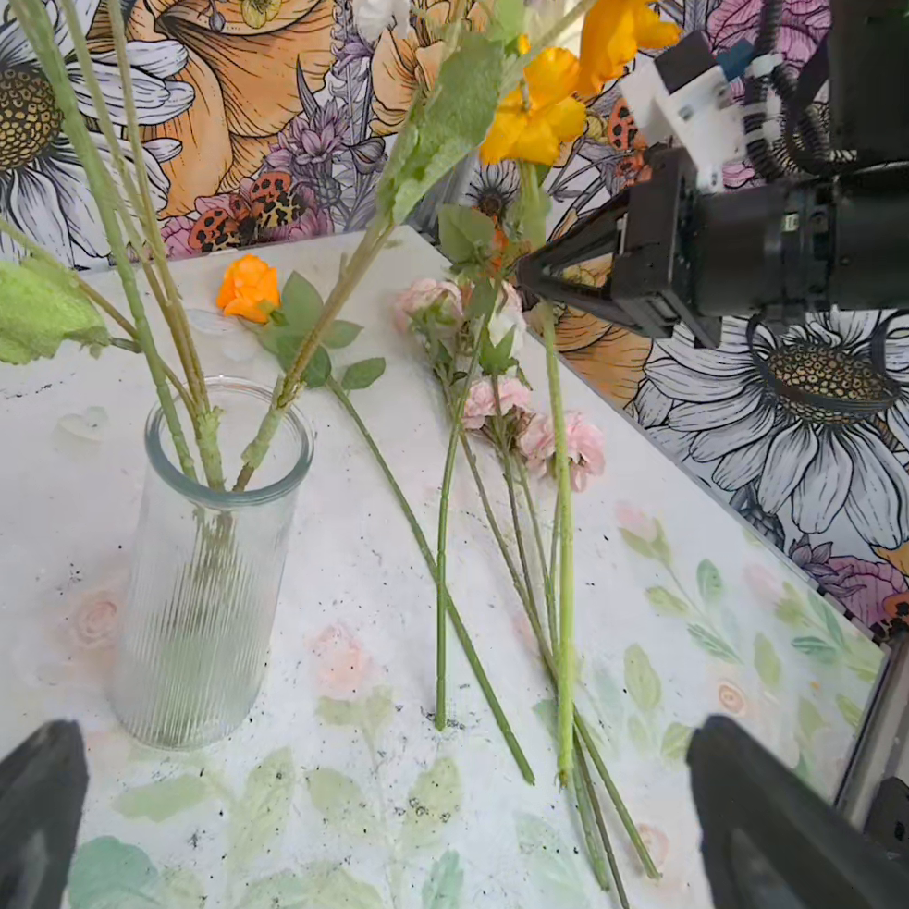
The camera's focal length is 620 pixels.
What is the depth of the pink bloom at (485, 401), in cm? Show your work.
True size ≈ 6.8 cm
Edges: (462, 410), (527, 386)
Size in the image = sqrt((527 - 462)^2 + (410 - 386)^2) = 69 px
Distance from the camera = focal length * true size / size in the image = 620 * 6.8 / 69 = 61.1 cm
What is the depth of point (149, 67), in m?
0.549
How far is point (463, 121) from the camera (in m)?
0.213
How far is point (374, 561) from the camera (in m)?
0.477
